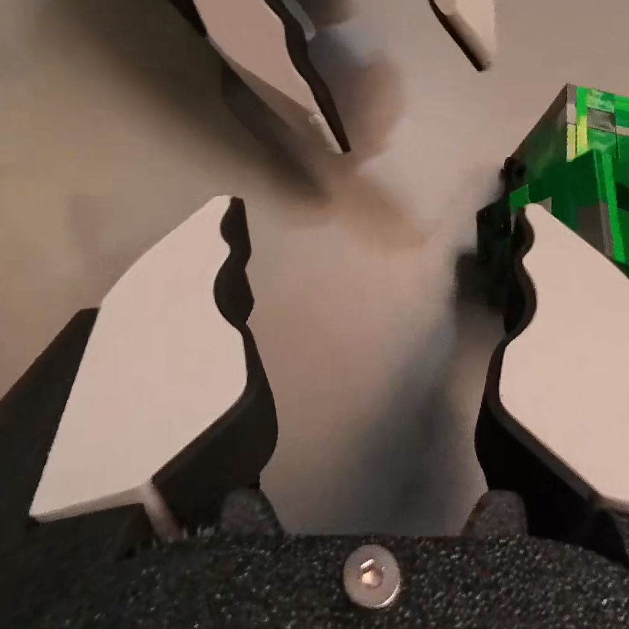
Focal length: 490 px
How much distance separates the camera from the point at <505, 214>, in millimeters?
Estimated at 157 mm.
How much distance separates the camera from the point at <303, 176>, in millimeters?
Estimated at 180 mm.
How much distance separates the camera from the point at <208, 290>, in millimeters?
Estimated at 96 mm.
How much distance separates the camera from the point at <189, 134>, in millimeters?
Estimated at 183 mm.
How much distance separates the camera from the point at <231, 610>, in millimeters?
Estimated at 54 mm.
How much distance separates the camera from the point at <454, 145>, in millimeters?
Estimated at 186 mm.
